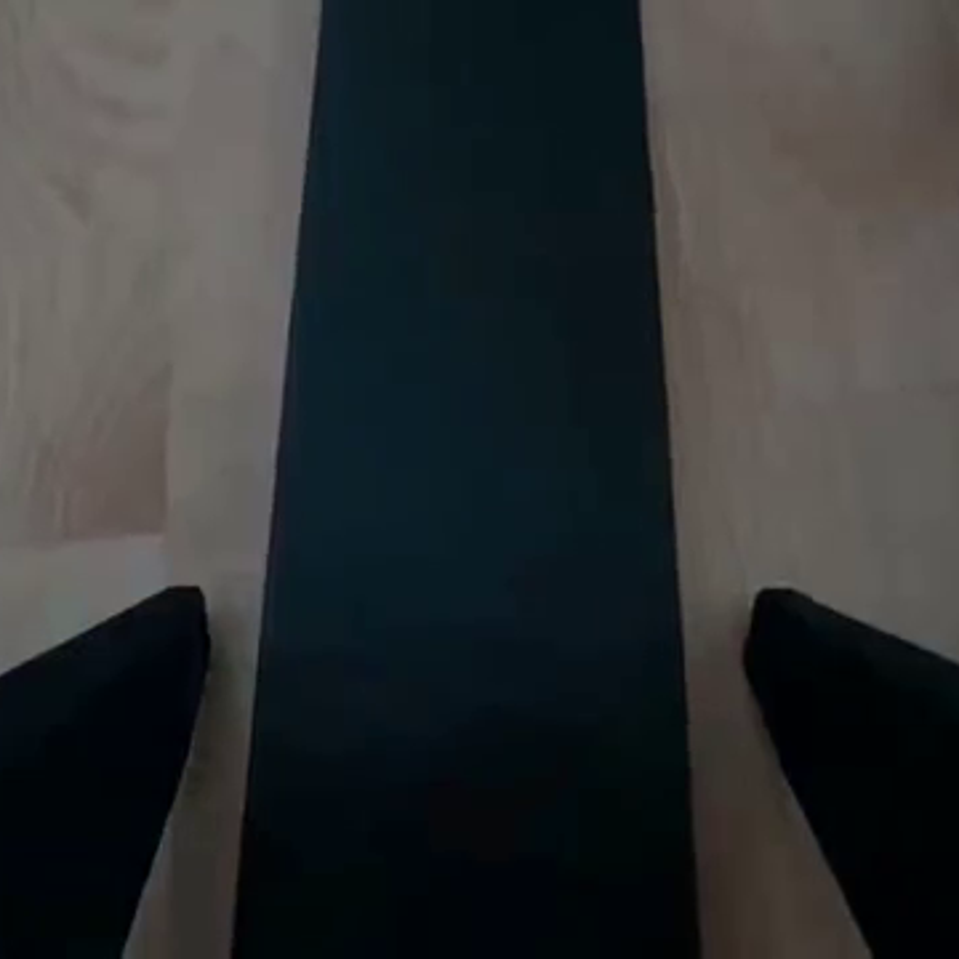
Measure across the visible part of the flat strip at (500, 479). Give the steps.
Actual size ≈ 4.7 cm
Edges: (278, 479), (669, 479)
Size in the image = 669 − 278 = 391 px
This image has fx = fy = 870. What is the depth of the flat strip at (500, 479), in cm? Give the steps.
Depth = focal length × actual size / size in the image = 870 × 4.7 / 391 = 10.5 cm
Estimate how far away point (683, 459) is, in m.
0.11
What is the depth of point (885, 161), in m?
0.12
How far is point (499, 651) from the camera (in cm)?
9.8
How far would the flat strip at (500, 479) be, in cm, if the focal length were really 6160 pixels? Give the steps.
Depth = focal length × actual size / size in the image = 6160 × 4.7 / 391 = 74.0 cm
